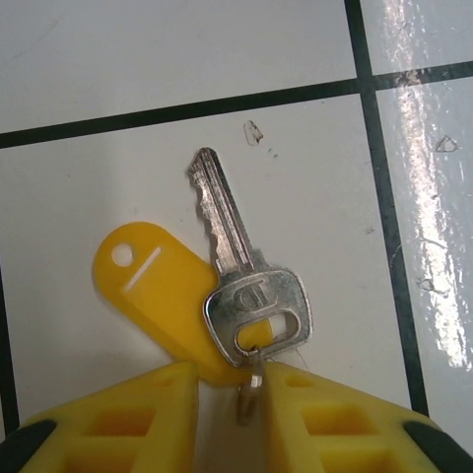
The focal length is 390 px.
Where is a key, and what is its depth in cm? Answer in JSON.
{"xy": [257, 291], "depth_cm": 9.4}
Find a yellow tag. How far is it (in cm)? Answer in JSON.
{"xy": [159, 283], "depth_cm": 9.5}
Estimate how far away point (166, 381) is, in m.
0.08
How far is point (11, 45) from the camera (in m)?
0.10
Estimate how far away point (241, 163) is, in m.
0.10
